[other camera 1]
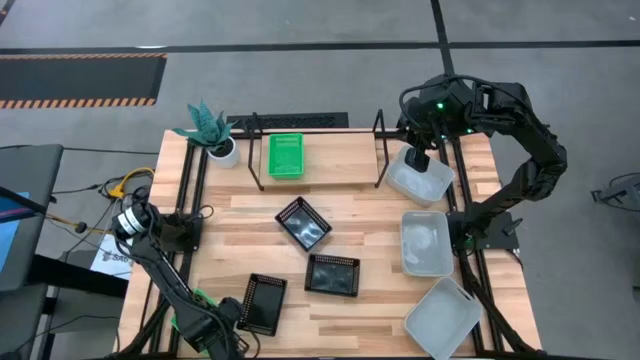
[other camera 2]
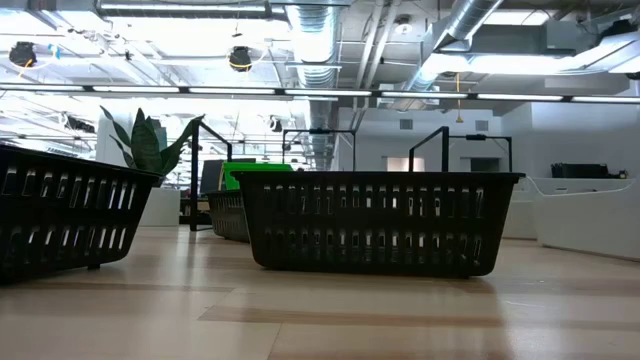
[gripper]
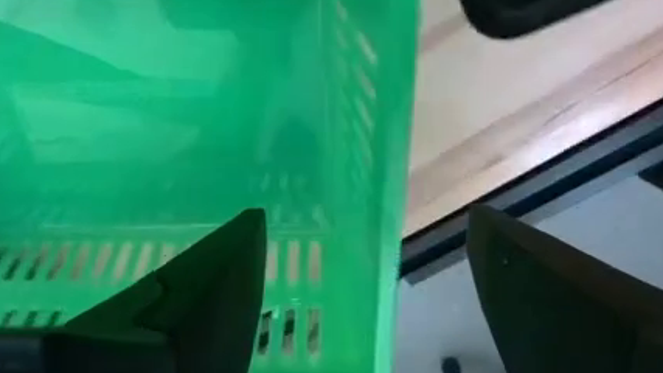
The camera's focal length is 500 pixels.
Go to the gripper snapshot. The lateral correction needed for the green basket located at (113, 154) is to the left.
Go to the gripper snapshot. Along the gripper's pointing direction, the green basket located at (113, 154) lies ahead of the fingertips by 0.054 m.
